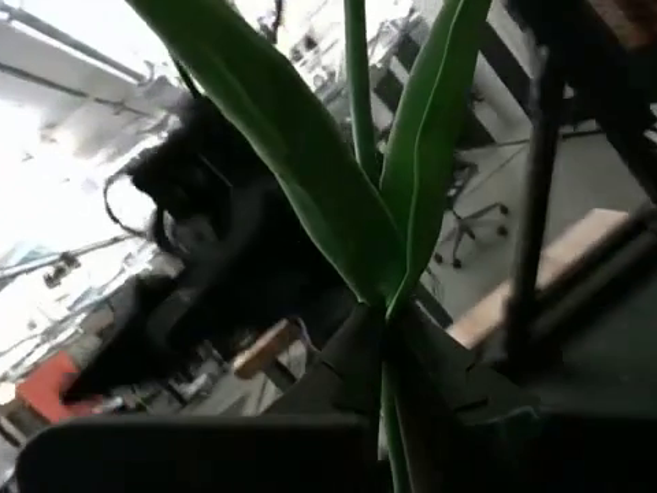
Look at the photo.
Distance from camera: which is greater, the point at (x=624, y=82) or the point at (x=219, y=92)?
the point at (x=624, y=82)

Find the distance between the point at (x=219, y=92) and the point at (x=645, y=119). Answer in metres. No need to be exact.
around 0.47 meters

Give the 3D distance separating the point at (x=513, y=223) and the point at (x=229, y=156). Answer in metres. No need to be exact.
around 3.19 meters

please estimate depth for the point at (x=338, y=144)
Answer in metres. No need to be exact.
around 0.10 meters

